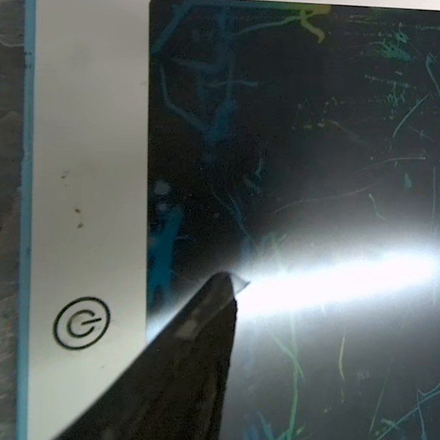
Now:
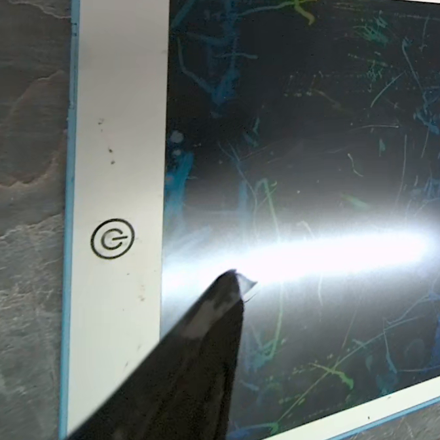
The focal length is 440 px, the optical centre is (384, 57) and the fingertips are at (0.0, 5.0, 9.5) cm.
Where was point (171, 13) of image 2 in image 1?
[152, 35]
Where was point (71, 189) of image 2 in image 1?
[26, 264]
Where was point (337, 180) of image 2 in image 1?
[357, 227]
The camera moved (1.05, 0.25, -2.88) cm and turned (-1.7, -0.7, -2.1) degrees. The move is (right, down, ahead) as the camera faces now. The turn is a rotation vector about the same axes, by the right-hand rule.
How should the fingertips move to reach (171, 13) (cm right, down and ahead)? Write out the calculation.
Match in image 1: (152, 35)
Lens distortion: small
Without the rotation = (152, 35) rotated by (1.7, 0.7, 2.1) degrees = (160, 14)
Shift in x = 160 - 171 = -11 px
Pixels from centre = 160 - 384 = -224 px
Depth = (focal length × move right - pixels from centre × move ahead) / shift = (440 × 1.05 - (-224) × (-2.88)) / (-11) = (462 - 645.12) / (-11) = -183.12 / (-11) = 16.6 cm
Right of the camera = (x - centre x) × depth / focal length = (171 - 384) × 16.6 / 440 = -8.0 cm
Down from the camera = (y - centre y) × depth / focal length = (13 - 57) × 16.6 / 440 = -1.7 cm
Offset = (right, down, depth) - fingertips = (-8.0, -1.7, 16.6) - (0.0, 5.0, 9.5) = (-8.0, -6.7, 7.1) cm
Between the fingers? no
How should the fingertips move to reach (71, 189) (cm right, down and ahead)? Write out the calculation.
Match in image 1: (26, 264)
Lens distortion: small
Without the rotation = (26, 264) rotated by (1.7, 0.7, 2.1) degrees = (32, 234)
Shift in y = 234 - 189 = 45 px
Pixels from centre = 234 - 57 = 177 px
Depth = (focal length × move down - pixels from centre × move ahead) / shift = (440 × 0.25 - 177 × (-2.88)) / 45 = (110 - (-509.76)) / 45 = 619.76 / 45 = 13.8 cm
Right of the camera ≈ -9.9 cm
Down from the camera ≈ 3.9 cm
Offset = (right, down, depth) - fingertips = (-9.9, 3.9, 13.8) - (0.0, 5.0, 9.5) = (-9.9, -1.1, 4.3) cm
Between the fingers? no
